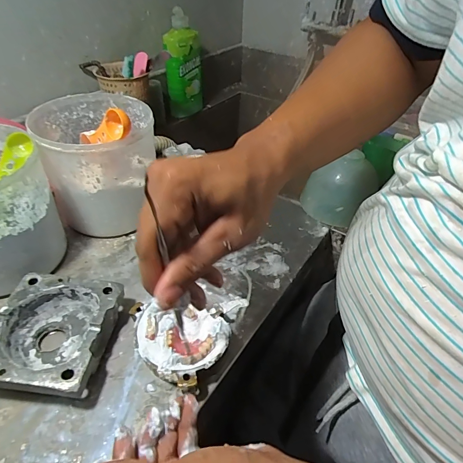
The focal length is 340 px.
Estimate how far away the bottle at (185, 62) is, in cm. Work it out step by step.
Edges: (177, 6), (188, 116)
Actual size ≈ 25.4 cm
Apparent size = √((188 − 177)² + (116 − 6)²) = 111 px
Depth = focal length × actual size / apparent size = 340 × 25.4 / 111 = 77.8 cm
